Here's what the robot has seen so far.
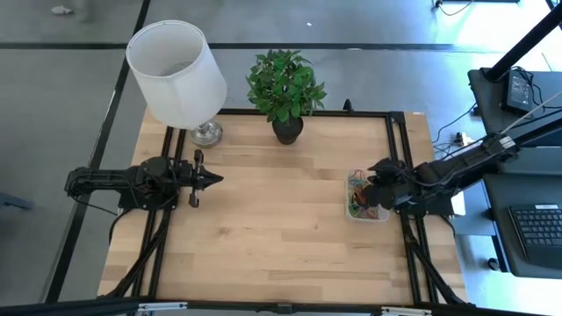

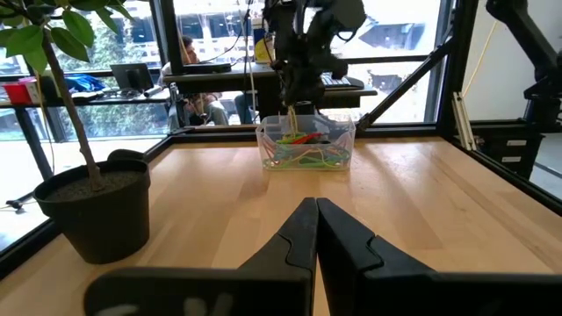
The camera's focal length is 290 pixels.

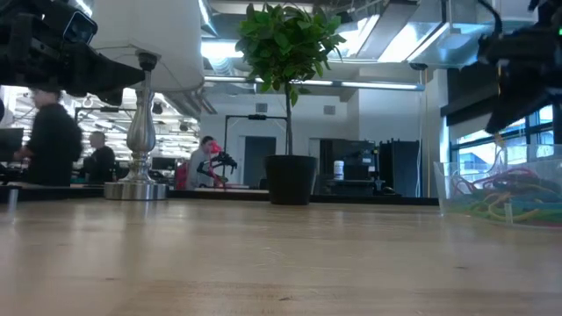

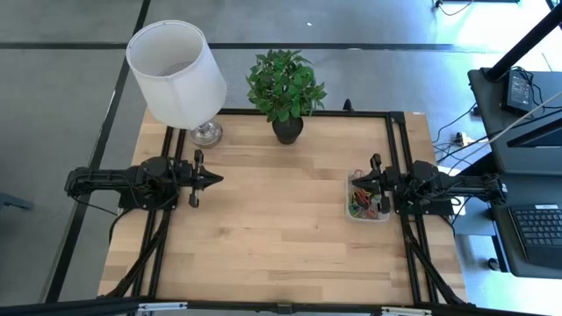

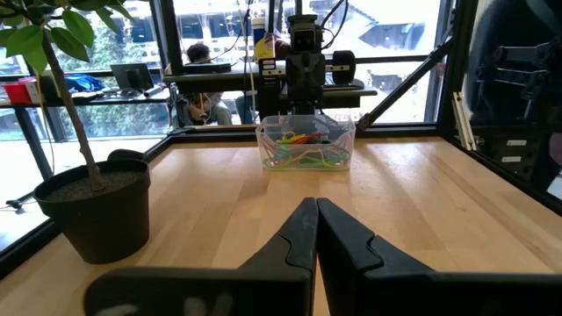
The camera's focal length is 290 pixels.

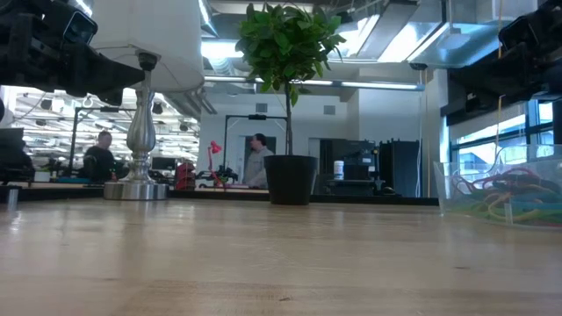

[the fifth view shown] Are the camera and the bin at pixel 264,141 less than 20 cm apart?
No.

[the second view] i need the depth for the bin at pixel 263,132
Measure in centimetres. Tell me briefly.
Maybe 57.7 cm.

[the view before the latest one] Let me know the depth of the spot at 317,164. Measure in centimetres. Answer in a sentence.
Its depth is about 56.6 cm.

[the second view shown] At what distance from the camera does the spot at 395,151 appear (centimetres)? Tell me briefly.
Maybe 64.4 cm.

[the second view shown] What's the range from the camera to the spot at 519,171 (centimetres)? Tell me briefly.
Depth: 73.6 cm.

